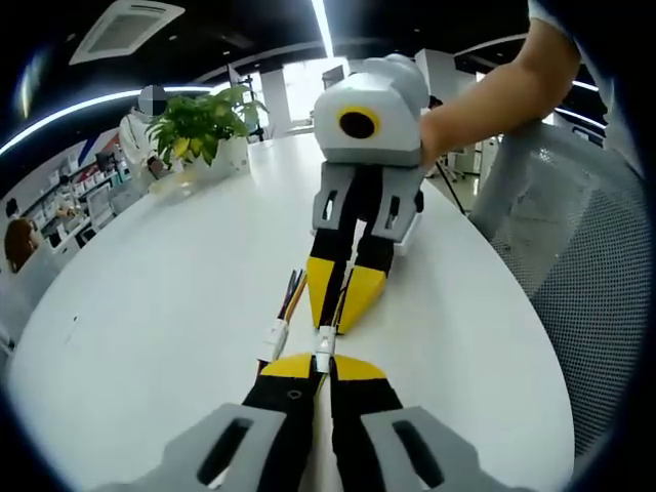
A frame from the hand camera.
- Along the viewing direction, how far away is the potted plant seen at 200,127 (inches)?
= 17.5
- How far into the scene is the small white JST connector seen at 325,343, counting from the camera (inches)?
= 5.2
- Between the potted plant seen at 200,127 and the surface at 390,233, how far is it (inches)?
= 23.5
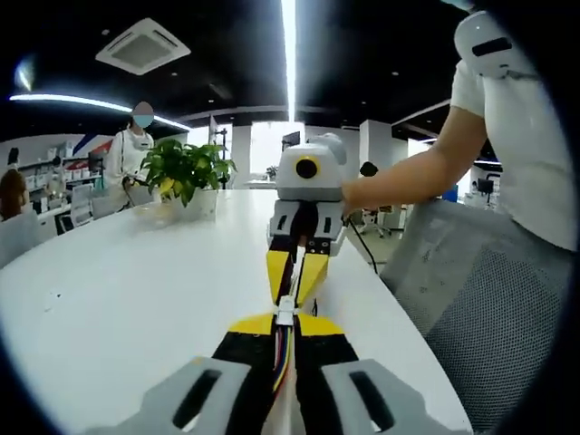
- Along the viewing direction, how far away is the surface at 304,175 (inches)?
= 8.1
- How far into the scene is the white JST connector seen at 285,314, counting from the camera (inches)?
= 4.7
- Between the surface at 187,312 and the white JST connector seen at 285,314, how far is it (inches)?
= 6.8
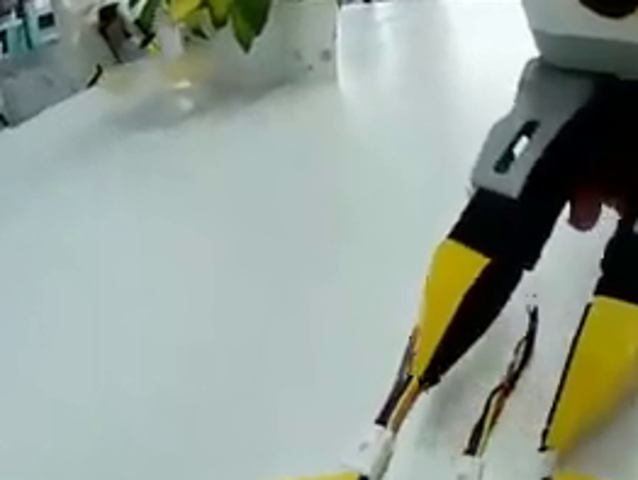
- Along the viewing direction, how far away is the surface at 605,374 (inches)?
= 4.8
- How far into the scene is the surface at 393,393, counting from the camera (inches)?
= 7.4
- Between the surface at 344,71 and the white table seen at 52,364, how far is it (inches)?
= 22.7
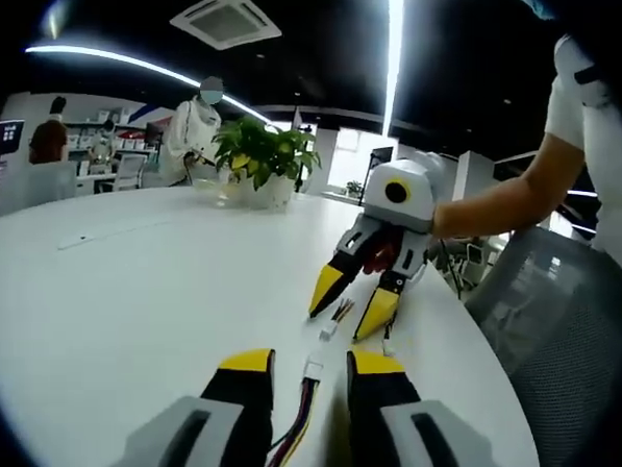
- Along the viewing direction, how far away is the white connector seen at 313,369 (inches)?
= 5.1
- How far into the scene is the white table seen at 140,292, counting from the camera (inches)?
= 6.3
- Between the potted plant seen at 256,162 and the surface at 181,230, how far is it (inches)?
= 13.6
